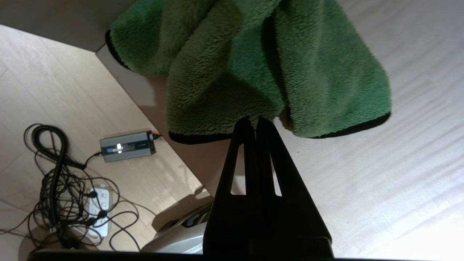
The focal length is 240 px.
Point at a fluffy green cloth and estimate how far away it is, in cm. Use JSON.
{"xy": [256, 56], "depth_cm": 14.2}
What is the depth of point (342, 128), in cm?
16.6
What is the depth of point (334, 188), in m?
0.199
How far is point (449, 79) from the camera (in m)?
0.183
